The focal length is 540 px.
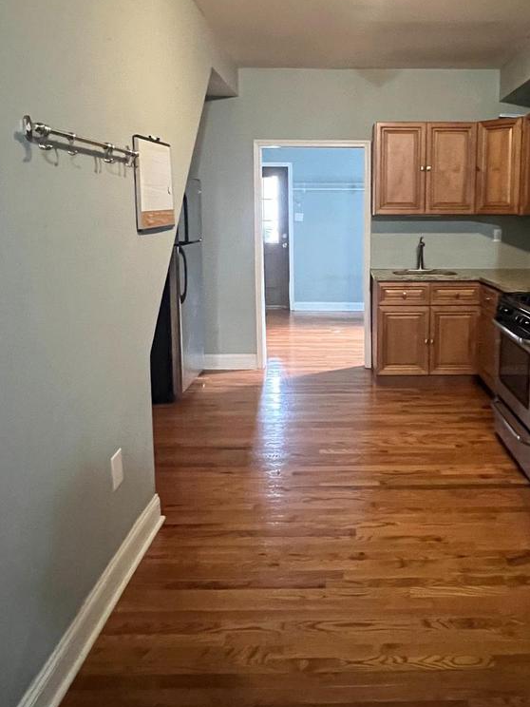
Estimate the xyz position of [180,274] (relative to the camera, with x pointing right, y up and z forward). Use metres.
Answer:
(-0.63, 0.69, 4.53)

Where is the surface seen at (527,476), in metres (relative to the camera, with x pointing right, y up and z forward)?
(1.41, -0.63, 2.82)

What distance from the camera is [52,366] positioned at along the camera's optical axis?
5.62 feet

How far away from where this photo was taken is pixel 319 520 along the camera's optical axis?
8.70ft

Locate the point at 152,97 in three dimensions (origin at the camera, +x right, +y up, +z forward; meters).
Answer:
(-0.47, 1.14, 2.35)

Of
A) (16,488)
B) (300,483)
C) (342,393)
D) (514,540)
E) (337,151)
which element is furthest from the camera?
(337,151)

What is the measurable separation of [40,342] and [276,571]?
1316 mm

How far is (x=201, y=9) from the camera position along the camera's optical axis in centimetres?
307

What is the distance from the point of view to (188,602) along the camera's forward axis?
221 centimetres

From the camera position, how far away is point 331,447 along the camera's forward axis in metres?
3.41

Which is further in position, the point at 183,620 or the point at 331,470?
the point at 331,470

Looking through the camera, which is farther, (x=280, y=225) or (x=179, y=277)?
(x=280, y=225)

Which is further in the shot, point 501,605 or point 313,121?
point 313,121

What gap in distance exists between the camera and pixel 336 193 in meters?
7.13

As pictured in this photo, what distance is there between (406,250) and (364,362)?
3.70 feet

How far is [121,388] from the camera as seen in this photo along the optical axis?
2231 millimetres

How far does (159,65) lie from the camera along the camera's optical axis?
7.90 ft

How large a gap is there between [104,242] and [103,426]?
647 millimetres

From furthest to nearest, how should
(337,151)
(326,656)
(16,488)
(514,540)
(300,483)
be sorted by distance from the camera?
(337,151)
(300,483)
(514,540)
(326,656)
(16,488)

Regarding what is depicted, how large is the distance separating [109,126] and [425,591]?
2.06 meters

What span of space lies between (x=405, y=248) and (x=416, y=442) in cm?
208

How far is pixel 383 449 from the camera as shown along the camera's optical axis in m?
3.31

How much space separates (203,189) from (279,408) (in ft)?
6.66
